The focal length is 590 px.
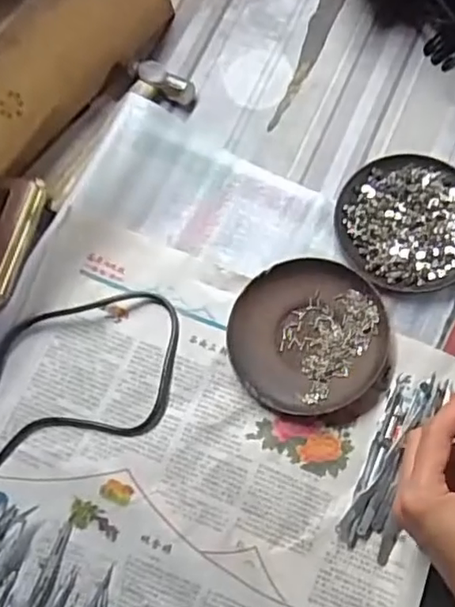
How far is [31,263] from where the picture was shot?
1.592 feet

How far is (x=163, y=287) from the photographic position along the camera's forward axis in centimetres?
48.8

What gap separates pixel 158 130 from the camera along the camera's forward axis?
50.6 cm

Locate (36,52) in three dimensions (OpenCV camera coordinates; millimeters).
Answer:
(-131, -179, 493)

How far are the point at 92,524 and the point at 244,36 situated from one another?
0.421 meters

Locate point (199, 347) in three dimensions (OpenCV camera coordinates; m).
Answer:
(-0.018, 0.036, 0.466)

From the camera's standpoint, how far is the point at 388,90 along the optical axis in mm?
515

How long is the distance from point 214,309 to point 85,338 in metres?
0.100

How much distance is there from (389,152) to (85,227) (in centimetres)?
24.4

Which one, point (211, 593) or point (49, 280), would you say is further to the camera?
point (49, 280)

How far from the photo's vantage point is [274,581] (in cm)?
38.9

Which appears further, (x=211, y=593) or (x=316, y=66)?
(x=316, y=66)

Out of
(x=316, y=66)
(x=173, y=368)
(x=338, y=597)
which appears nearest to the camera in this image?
(x=338, y=597)

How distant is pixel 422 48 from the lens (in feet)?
1.693

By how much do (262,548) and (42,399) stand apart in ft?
0.648

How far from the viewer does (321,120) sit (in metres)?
0.518

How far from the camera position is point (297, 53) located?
0.544m

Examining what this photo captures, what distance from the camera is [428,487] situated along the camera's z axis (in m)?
0.309

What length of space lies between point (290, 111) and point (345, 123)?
0.048 metres

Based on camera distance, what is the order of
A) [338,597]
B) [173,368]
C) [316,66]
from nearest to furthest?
[338,597] → [173,368] → [316,66]

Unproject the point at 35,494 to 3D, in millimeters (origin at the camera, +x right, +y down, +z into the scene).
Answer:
(-132, 139, 451)

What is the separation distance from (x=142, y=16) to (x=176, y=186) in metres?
0.154
